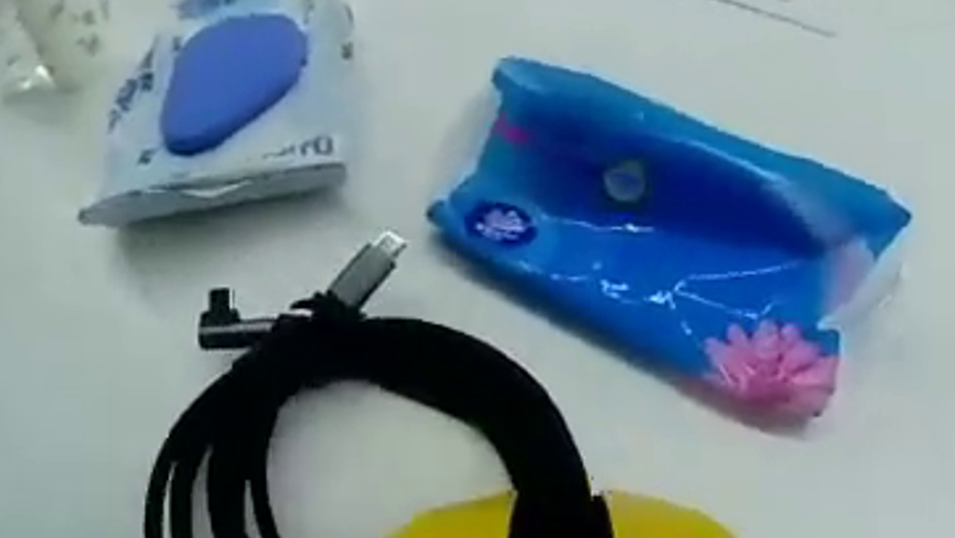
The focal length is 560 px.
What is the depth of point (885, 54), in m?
0.298
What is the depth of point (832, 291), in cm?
14.9
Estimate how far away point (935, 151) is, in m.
0.236
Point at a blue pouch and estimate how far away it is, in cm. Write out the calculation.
Pixel: (716, 254)
Endpoints: (613, 344), (714, 130)
Span in pixels = √((714 - 613)² + (344 - 130)²) = 237 px
Actual span ≈ 6.9 cm
Depth = focal length × actual span / span in pixels = 560 × 6.9 / 237 = 16.3 cm
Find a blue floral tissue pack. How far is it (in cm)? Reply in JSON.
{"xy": [236, 104], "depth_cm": 20.2}
